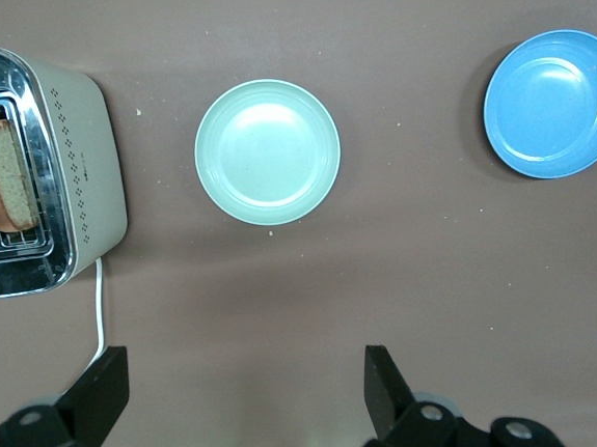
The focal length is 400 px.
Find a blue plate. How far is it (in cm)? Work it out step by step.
Position in the image: (543, 102)
Edges: (543, 33), (543, 177)
Apparent size = 177 - 33 = 144 px
Physical size ≈ 19.5 cm
Depth = focal length · physical size / apparent size = 400 · 19.5 / 144 = 54.2 cm
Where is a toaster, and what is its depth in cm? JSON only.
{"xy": [54, 107], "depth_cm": 40.9}
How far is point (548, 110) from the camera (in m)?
0.558
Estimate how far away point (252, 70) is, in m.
0.553
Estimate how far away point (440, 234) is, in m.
0.600
